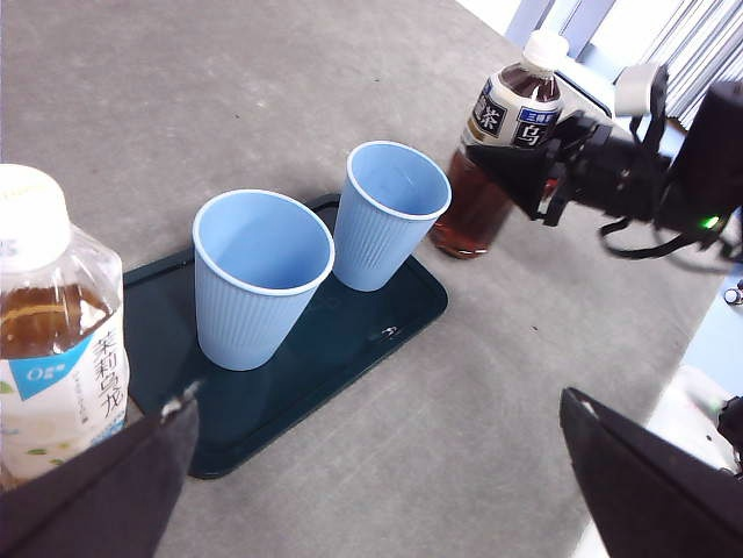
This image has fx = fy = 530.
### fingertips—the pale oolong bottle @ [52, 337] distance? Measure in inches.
approx. 4.8 inches

